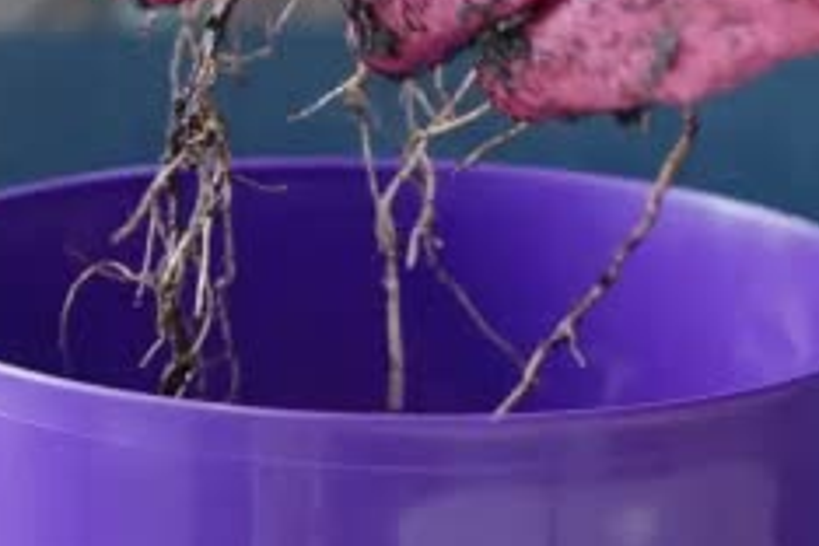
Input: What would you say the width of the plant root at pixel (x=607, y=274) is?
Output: Approximately 0.4 centimeters.
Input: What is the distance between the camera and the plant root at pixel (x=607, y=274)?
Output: Approximately 73.4 centimeters.
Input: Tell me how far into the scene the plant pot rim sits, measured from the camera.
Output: Approximately 59.8 centimeters.
